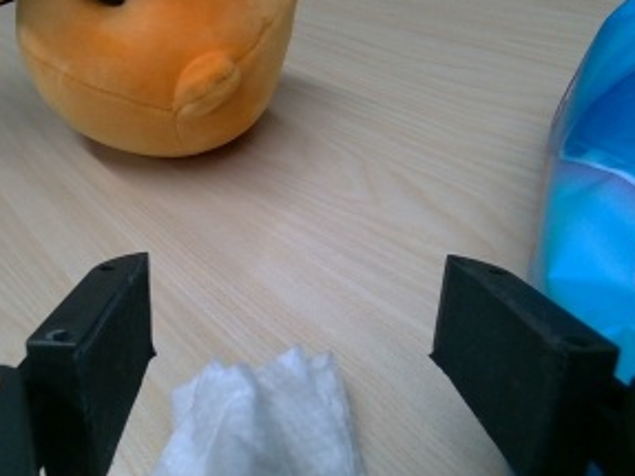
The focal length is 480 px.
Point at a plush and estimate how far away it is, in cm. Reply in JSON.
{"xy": [155, 67], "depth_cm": 21.4}
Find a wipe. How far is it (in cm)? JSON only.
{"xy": [259, 457], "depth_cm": 12.1}
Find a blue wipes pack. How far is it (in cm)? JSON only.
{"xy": [625, 260], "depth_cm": 11.3}
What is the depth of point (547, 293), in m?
0.11
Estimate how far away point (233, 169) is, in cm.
25.7
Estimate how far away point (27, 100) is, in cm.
35.5
